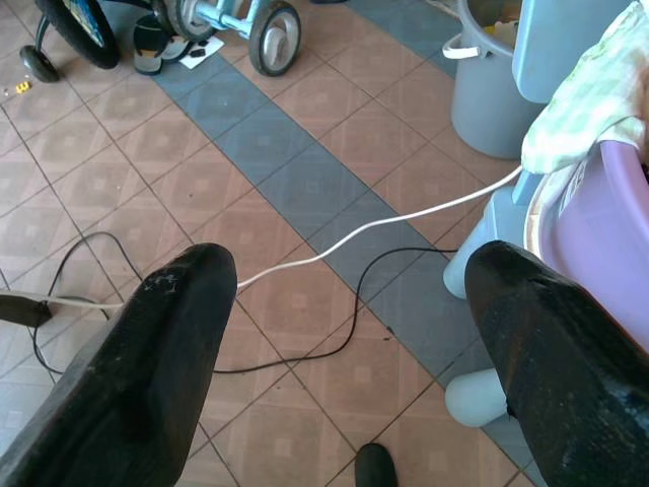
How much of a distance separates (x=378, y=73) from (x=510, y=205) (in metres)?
0.669

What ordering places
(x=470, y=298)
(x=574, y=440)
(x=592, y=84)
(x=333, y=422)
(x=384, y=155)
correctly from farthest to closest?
(x=384, y=155), (x=333, y=422), (x=592, y=84), (x=470, y=298), (x=574, y=440)

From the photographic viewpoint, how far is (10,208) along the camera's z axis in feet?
3.317

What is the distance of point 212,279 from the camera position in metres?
0.084

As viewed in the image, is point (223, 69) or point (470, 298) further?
point (223, 69)

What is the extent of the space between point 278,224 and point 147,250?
0.991 ft

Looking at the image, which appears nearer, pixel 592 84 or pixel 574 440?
pixel 574 440

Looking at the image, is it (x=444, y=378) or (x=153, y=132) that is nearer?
(x=444, y=378)

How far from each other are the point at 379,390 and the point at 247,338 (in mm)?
280

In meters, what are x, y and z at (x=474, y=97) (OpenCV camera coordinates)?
(0.289, -0.290, 0.834)

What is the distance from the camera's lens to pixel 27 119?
1122mm

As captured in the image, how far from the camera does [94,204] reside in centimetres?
99.3

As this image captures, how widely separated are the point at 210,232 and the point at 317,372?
392mm

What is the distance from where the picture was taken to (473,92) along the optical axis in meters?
0.826

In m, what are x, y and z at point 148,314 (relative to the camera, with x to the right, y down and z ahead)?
(-0.029, 0.011, 0.065)

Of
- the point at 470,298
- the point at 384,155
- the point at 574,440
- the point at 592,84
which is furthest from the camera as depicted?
the point at 384,155

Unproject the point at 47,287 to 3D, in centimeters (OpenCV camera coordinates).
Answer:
(-63.4, 10.3, 91.8)

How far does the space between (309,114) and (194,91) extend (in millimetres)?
330

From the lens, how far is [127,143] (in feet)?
3.467

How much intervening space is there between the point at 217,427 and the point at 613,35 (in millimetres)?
807

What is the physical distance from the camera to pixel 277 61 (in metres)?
1.045

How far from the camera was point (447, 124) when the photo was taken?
0.990m

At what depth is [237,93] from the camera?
3.573ft
